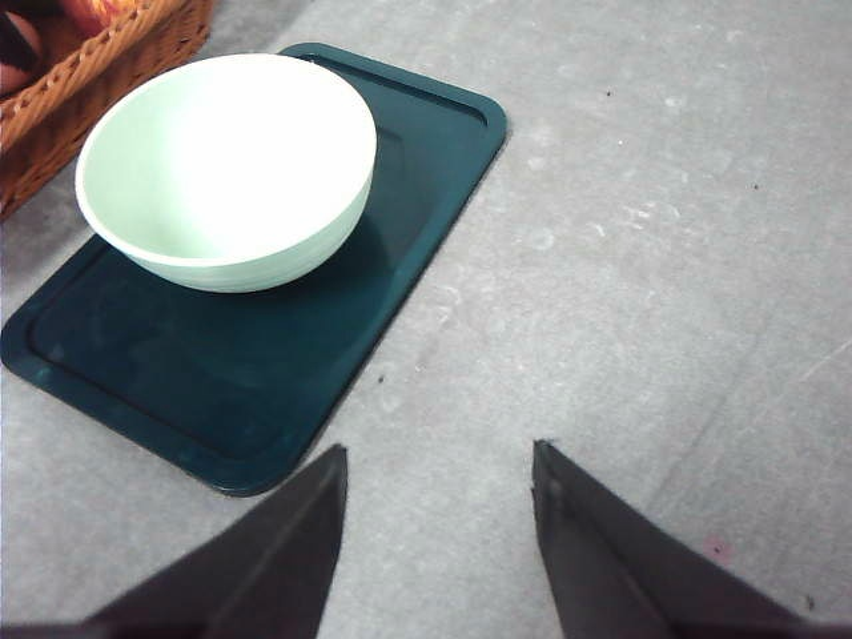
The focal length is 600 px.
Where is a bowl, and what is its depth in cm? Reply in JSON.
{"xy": [226, 173], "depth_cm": 31.8}
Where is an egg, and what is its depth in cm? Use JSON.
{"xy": [21, 49], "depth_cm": 35.2}
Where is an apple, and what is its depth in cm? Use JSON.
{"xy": [93, 20], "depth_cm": 35.9}
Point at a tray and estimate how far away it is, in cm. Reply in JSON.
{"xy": [226, 385], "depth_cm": 27.7}
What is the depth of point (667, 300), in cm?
30.3
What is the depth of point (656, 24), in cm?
41.9
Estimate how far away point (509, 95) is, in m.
0.383
